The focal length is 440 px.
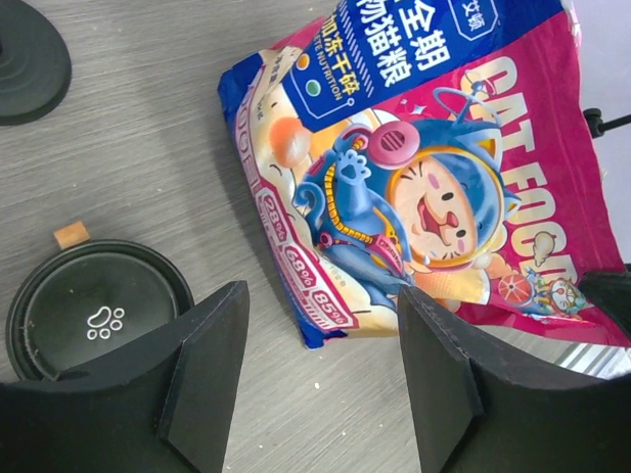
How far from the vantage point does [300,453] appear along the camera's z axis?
45.1 cm

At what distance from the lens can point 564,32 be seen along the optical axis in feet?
0.70

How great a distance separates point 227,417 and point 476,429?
71mm

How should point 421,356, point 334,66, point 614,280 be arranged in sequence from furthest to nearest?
point 334,66
point 614,280
point 421,356

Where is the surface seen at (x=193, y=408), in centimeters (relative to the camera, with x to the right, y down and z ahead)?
(-2.4, 3.4, 8.8)

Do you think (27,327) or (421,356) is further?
(27,327)

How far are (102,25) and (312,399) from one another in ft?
1.38

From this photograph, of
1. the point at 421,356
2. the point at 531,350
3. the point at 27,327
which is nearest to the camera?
the point at 421,356

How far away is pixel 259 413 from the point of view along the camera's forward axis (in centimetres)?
43.6

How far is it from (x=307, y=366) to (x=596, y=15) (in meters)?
0.64

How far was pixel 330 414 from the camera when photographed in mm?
472

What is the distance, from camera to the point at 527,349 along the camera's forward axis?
0.64m

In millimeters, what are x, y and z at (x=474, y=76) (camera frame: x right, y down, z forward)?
(92, -93, 252)

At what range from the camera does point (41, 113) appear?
0.37 metres

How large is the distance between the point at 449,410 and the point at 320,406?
412 millimetres

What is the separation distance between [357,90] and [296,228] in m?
0.12

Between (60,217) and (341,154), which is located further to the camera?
(60,217)

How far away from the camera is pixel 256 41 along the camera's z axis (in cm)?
48.7

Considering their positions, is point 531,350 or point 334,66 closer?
point 334,66

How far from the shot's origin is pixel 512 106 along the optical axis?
24.5cm

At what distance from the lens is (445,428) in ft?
0.29

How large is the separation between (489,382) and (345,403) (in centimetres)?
44.8

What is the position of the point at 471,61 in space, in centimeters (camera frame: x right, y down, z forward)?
(9.0, -10.1, 25.0)
